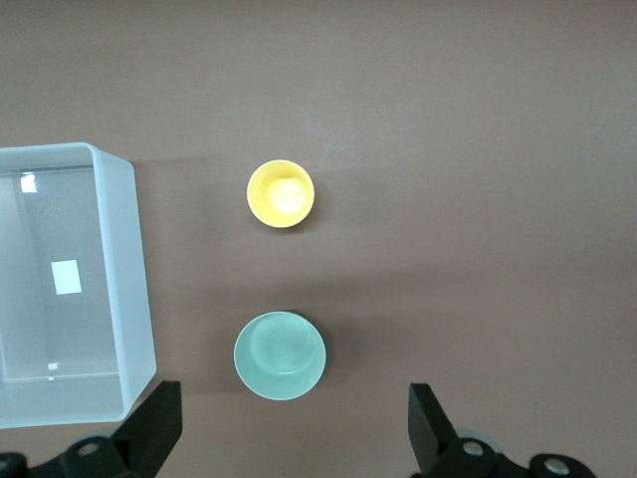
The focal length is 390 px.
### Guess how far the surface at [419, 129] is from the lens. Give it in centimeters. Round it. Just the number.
50

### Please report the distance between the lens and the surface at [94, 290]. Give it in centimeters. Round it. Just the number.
53

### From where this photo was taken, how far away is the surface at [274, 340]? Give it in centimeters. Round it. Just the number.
54

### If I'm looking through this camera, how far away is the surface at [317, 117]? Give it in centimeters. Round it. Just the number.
50

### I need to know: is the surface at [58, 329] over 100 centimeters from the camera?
nope

